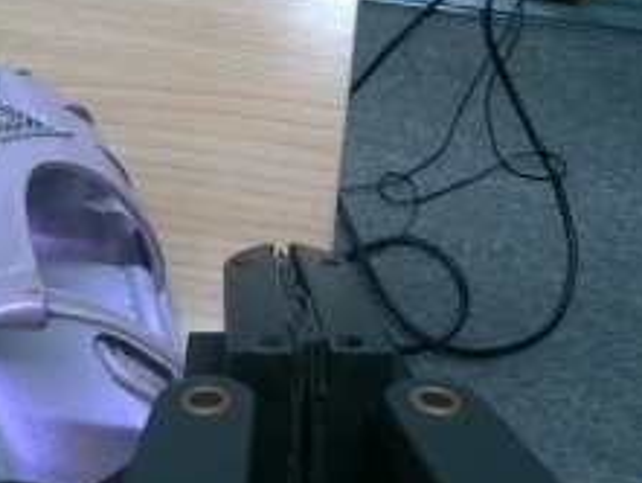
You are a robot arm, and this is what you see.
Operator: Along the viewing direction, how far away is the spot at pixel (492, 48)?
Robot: approximately 119.6 centimeters
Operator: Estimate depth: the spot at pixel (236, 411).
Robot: approximately 6.8 centimeters
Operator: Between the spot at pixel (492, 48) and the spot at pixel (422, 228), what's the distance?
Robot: approximately 42.3 centimeters
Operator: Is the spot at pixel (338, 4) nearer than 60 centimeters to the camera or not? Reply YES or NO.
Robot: YES
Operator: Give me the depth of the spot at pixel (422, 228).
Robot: approximately 97.6 centimeters
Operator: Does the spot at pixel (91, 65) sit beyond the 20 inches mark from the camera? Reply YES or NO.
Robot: NO
